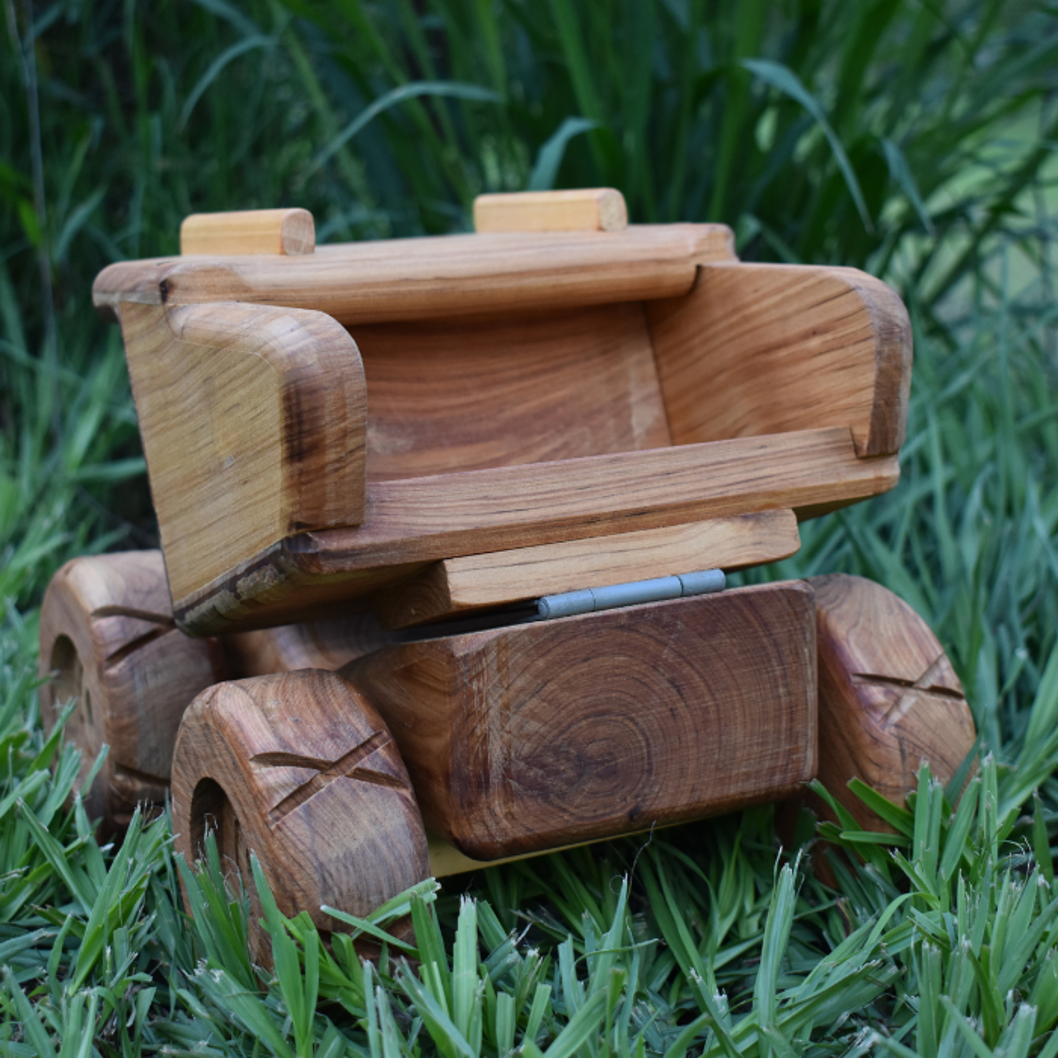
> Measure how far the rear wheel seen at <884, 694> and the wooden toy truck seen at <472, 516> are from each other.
approximately 131 mm
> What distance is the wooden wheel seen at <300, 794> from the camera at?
approximately 440 mm
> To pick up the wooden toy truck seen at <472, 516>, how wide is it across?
approximately 229 mm
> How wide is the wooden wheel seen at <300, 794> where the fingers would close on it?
approximately 52 mm
